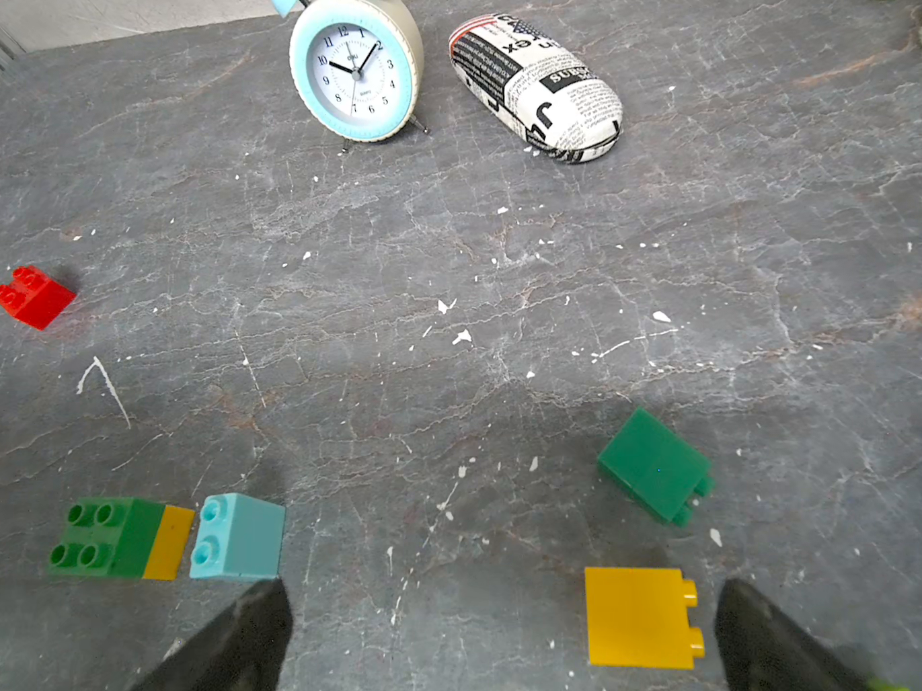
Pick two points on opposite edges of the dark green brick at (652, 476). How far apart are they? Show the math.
True span ≈ 3.3 cm
Edge pixels: (635, 498), (683, 439)
Span in the image = √((683 − 635)² + (498 − 439)²) = 76 px
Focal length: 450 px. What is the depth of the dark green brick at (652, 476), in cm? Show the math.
Distance = focal length × true span / span in the image = 450 × 3.3 / 76 = 19.5 cm
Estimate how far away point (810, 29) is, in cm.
32.4
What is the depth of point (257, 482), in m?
0.244
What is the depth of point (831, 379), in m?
0.217
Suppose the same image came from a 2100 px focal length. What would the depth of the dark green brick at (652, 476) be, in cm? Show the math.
Distance = focal length × true span / span in the image = 2100 × 3.3 / 76 = 91.2 cm
